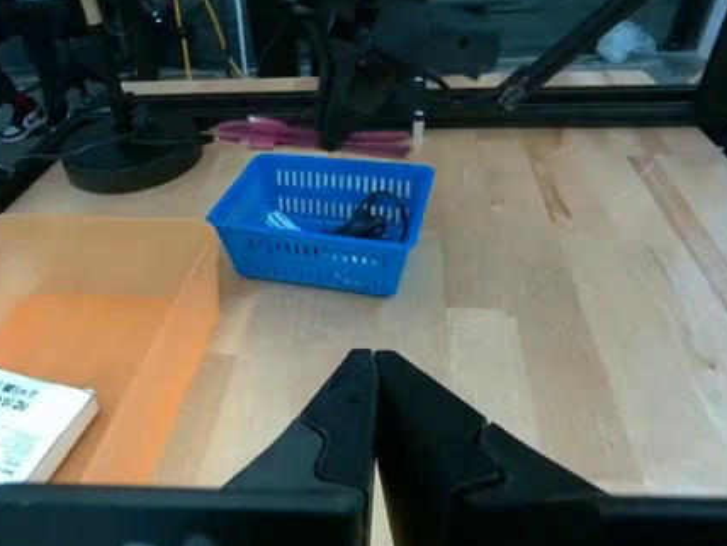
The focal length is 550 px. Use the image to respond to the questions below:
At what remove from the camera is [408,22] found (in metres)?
0.29

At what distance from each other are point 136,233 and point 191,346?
0.10m

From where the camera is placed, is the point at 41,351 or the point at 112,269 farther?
the point at 112,269

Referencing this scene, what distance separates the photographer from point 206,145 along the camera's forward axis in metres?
0.62

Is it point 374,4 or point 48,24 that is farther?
point 48,24

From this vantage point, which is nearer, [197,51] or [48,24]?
[48,24]

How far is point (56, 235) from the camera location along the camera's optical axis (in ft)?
1.27

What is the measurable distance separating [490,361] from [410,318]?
0.206 feet

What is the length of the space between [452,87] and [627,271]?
34.8 cm

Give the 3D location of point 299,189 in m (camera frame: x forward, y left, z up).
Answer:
(0.476, 0.056, 0.072)

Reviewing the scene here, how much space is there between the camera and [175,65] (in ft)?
7.80

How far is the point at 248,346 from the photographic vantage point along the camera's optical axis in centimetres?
37.3

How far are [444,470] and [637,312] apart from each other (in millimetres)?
383

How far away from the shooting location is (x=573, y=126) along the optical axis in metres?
0.64

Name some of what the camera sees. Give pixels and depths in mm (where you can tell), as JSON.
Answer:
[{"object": "cord", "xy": [293, 133]}, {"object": "blue basket", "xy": [326, 223]}, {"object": "orange tray", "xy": [121, 315], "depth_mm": 395}]

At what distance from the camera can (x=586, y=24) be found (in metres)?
0.57

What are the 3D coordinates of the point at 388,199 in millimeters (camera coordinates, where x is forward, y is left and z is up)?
(453, -19, 59)

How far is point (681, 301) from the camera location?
0.41 metres
